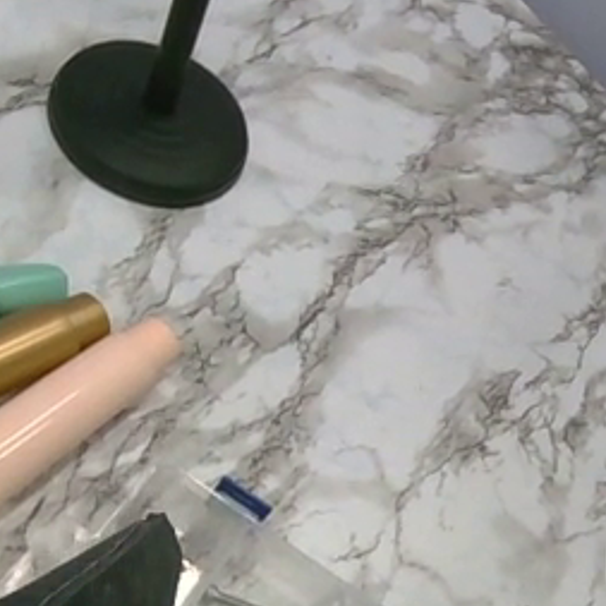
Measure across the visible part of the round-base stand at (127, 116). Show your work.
Real size ~ 10.6 cm
Edges: (54, 86), (242, 164)
Apparent size = sqrt((242 - 54)**2 + (164 - 86)**2) = 204 px
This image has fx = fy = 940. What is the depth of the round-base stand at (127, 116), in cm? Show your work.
Depth = focal length * real size / apparent size = 940 * 10.6 / 204 = 48.8 cm
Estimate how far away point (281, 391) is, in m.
0.498
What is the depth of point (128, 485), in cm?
43.6
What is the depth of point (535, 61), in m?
0.745
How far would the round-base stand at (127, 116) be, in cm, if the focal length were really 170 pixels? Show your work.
Depth = focal length * real size / apparent size = 170 * 10.6 / 204 = 8.8 cm
